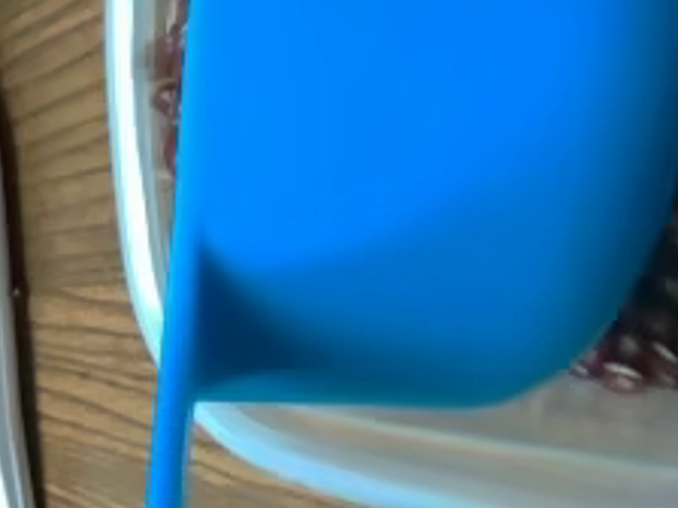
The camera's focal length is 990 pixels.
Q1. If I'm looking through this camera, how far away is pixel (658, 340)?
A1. approx. 15.8 cm

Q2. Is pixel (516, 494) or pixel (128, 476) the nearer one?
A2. pixel (516, 494)

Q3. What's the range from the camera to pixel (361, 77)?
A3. approx. 9.9 cm

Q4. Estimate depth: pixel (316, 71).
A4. approx. 9.7 cm

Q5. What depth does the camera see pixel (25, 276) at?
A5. approx. 32.7 cm

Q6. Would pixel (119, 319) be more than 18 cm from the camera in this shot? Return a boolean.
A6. true

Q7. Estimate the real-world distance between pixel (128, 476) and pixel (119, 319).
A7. approx. 5.0 cm

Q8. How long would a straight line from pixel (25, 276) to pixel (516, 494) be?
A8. approx. 23.7 cm

